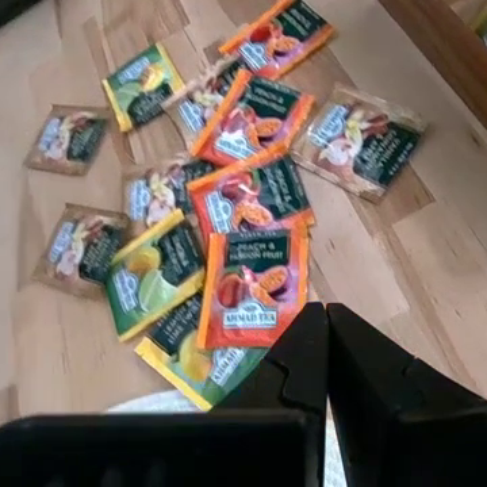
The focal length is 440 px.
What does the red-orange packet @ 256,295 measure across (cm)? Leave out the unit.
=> 6.4
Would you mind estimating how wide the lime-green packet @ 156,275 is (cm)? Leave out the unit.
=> 7.5
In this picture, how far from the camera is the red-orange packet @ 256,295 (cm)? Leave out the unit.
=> 26.5
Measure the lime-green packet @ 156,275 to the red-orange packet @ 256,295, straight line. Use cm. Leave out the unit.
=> 7.7
